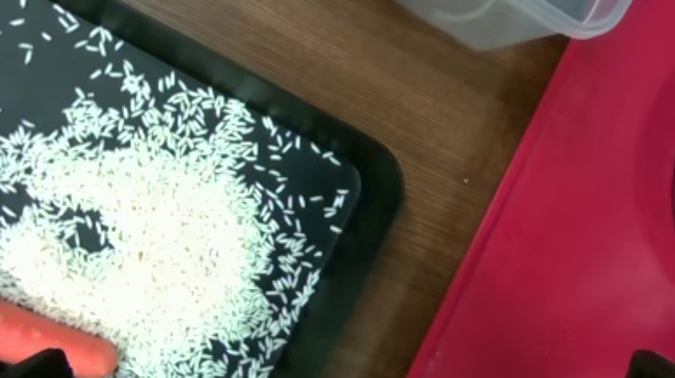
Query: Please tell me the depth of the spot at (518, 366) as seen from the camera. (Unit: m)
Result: Looks like 0.334 m.
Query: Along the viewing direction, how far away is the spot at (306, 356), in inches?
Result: It's roughly 11.8 in from the lens.
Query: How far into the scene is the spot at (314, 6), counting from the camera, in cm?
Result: About 30.1 cm from the camera.
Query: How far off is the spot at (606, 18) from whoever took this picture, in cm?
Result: Looks like 22.6 cm.
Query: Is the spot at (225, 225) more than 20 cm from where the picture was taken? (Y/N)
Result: Y
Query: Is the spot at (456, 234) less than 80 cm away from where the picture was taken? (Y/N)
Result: Y
